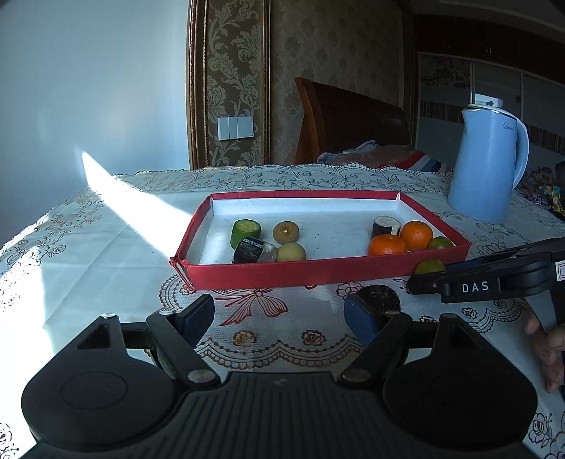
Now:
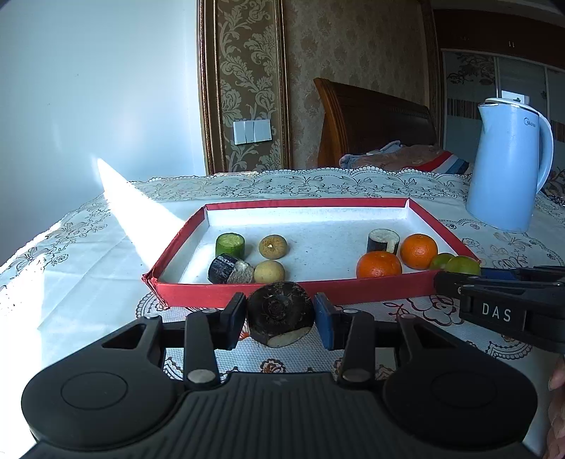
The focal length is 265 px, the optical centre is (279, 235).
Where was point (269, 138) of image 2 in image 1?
[251, 135]
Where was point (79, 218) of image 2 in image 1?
[69, 209]
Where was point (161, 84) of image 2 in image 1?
[149, 77]
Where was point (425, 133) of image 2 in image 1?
[398, 133]
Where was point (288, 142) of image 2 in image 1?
[269, 139]
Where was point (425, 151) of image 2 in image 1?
[399, 151]
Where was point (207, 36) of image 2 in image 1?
[197, 31]
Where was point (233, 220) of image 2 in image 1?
[238, 210]
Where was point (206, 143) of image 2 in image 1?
[191, 138]
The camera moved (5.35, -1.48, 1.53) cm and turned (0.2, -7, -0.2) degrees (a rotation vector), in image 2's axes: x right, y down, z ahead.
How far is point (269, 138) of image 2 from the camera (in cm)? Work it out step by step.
In image 1: (251, 135)
Lens distortion: too large to triangulate
Estimated depth ≈ 102.8 cm
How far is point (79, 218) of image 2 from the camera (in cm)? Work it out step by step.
In image 1: (69, 209)
Lens distortion: too large to triangulate
Estimated depth ≈ 45.8 cm
